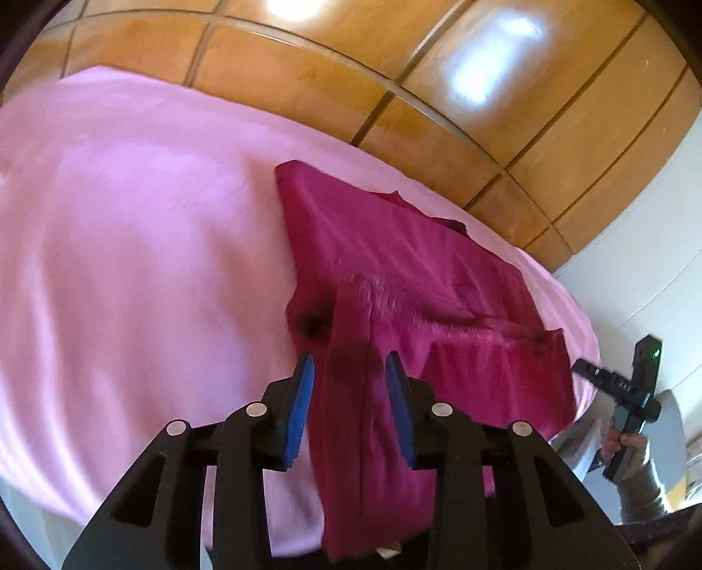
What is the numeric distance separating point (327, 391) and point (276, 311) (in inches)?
2.65

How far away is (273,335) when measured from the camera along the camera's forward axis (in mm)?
158

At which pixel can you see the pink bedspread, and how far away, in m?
(132,263), 0.126 m

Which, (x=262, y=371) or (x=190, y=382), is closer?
(x=190, y=382)

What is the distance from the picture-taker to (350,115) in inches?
18.25

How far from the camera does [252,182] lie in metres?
0.238

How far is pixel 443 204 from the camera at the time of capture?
0.586 m

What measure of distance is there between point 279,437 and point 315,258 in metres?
0.135

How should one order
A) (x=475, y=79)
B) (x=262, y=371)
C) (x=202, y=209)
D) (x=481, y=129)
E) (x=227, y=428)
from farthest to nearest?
(x=481, y=129), (x=475, y=79), (x=202, y=209), (x=262, y=371), (x=227, y=428)

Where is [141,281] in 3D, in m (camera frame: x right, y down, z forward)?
(-0.125, -0.006, 0.125)

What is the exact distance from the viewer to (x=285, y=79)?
14.74 inches

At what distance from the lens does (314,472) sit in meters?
0.116

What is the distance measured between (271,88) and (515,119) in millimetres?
560

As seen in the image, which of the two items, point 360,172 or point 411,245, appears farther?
point 360,172

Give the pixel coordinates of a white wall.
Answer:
(650, 263)

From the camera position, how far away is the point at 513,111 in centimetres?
45.7

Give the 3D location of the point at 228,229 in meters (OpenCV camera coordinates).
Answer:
(-0.095, -0.048, 0.187)

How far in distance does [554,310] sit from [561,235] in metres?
0.434

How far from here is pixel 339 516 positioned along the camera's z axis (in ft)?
0.308

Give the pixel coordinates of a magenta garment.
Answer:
(395, 272)
